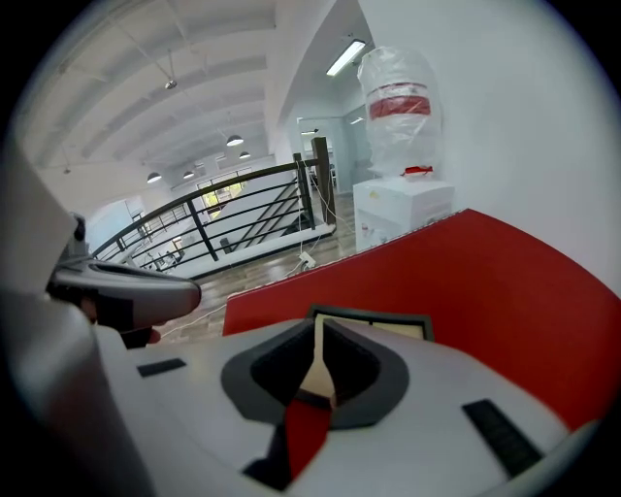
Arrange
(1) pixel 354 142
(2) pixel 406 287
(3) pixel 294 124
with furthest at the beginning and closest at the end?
(1) pixel 354 142
(3) pixel 294 124
(2) pixel 406 287

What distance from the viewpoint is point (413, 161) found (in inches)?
14.34

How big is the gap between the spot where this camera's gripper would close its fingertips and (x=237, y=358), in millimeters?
66

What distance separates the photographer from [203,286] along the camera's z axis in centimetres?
149.7

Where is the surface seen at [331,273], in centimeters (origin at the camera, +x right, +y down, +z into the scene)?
(2.9, 4.6, 25.6)

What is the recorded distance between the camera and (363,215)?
573 millimetres

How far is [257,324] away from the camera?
0.187m

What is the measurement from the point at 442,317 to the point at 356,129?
4.586 meters

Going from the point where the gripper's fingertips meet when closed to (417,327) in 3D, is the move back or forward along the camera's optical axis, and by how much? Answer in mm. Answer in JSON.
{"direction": "forward", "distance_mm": 27}

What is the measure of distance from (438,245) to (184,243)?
2643mm

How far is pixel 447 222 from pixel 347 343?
46.7 cm

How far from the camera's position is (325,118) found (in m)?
3.419

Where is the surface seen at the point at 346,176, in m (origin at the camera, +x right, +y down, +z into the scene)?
(1.015, -2.262, 4.328)

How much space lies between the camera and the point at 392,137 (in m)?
0.349

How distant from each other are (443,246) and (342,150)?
4735mm

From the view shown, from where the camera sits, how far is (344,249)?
1732 mm

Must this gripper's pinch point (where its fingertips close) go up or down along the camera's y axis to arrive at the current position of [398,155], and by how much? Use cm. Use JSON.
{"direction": "up", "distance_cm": 33.6}

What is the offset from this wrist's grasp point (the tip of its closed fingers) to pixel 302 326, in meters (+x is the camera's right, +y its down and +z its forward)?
(-0.002, 0.003, -0.011)

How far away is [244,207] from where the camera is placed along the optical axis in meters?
1.955

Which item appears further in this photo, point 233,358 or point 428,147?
point 428,147

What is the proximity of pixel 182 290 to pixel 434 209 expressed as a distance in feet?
1.943

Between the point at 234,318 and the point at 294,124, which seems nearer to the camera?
the point at 234,318

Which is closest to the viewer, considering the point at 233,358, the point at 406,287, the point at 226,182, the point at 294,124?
the point at 233,358

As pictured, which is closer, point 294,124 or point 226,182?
point 226,182

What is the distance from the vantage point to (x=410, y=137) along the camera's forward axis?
1.047 feet

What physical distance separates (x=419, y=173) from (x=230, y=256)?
7.031ft

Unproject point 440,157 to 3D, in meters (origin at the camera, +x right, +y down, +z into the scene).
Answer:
(0.409, -0.293, 0.346)
